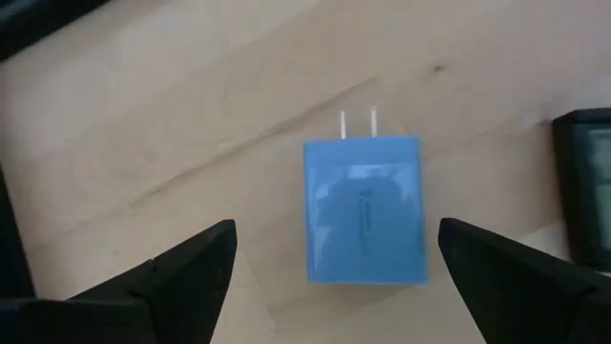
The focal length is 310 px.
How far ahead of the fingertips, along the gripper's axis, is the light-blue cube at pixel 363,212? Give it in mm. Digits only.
8
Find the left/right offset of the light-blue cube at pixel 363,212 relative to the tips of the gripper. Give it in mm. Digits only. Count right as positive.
11
